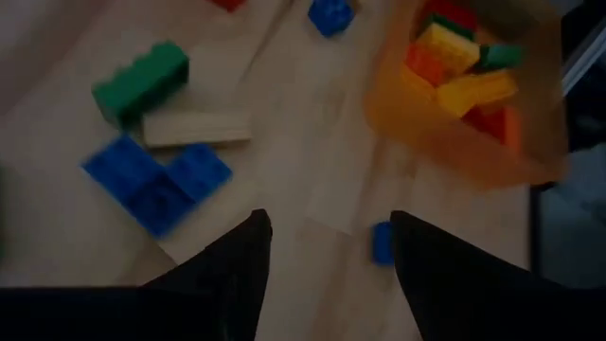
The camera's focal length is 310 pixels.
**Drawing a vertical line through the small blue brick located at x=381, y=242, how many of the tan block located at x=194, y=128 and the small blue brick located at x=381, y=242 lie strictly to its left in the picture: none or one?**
one

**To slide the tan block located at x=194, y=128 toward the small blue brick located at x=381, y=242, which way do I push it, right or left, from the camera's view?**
right

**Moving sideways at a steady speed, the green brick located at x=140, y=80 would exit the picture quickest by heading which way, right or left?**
left

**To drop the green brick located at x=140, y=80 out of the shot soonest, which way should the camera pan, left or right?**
right

